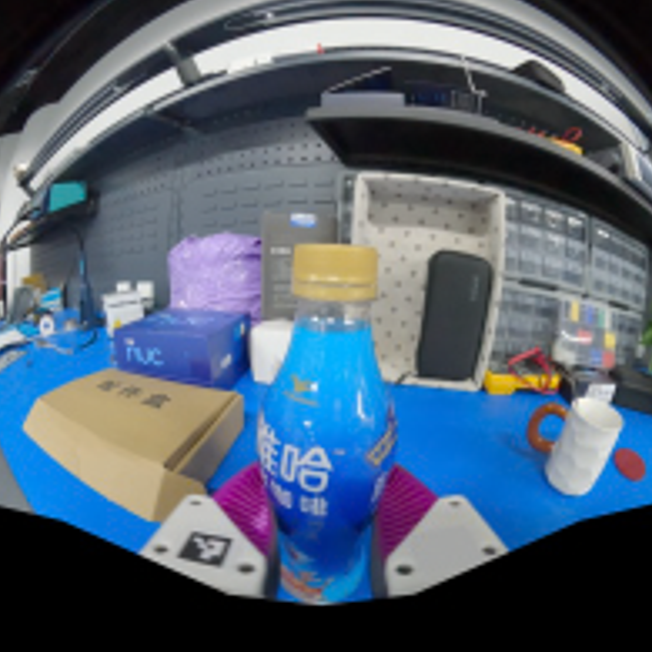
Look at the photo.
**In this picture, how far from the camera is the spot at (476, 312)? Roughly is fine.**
43cm

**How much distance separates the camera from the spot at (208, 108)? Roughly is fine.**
62cm

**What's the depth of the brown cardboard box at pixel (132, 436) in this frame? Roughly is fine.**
20cm

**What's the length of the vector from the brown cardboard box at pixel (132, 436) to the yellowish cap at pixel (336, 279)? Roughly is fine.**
24cm

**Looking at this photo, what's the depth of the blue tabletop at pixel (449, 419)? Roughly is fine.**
38cm

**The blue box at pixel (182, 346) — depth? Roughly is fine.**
37cm

